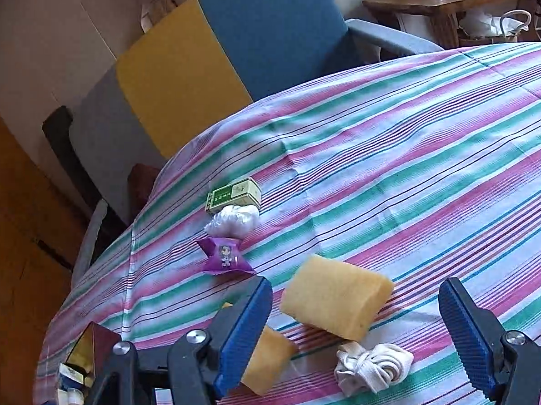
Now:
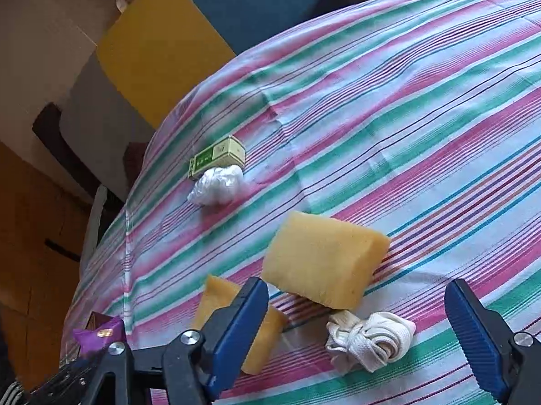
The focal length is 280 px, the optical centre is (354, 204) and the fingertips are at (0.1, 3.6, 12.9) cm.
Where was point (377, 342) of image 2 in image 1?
[382, 366]
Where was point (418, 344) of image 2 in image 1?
[415, 372]
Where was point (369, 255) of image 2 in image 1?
[377, 295]
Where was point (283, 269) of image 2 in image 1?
[301, 302]
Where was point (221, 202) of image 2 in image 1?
[236, 237]
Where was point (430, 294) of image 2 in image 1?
[426, 331]
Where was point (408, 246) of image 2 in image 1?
[409, 290]
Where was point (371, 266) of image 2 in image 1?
[377, 305]
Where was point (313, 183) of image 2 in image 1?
[326, 231]
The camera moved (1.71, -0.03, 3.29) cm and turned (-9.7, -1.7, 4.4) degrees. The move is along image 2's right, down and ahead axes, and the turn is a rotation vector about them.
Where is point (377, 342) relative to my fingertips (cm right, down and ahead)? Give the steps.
Same point in image 1: (382, 366)
Lens distortion: too large to triangulate
Depth by eye ≈ 13.5 cm
Right of the camera ≈ 1.2 cm
Down from the camera ≈ 7.3 cm
From the fingertips = (right, down, depth) - fingertips = (1.2, 7.3, 13.5) - (0.1, 3.6, 12.9) = (1.1, 3.7, 0.6) cm
Between the fingers? no
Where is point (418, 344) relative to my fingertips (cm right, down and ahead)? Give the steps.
Same point in image 1: (415, 372)
Lens distortion: too large to triangulate
Depth by eye ≈ 15.1 cm
Right of the camera ≈ 3.9 cm
Down from the camera ≈ 8.5 cm
From the fingertips = (right, down, depth) - fingertips = (3.9, 8.5, 15.1) - (0.1, 3.6, 12.9) = (3.8, 4.9, 2.2) cm
Between the fingers? no
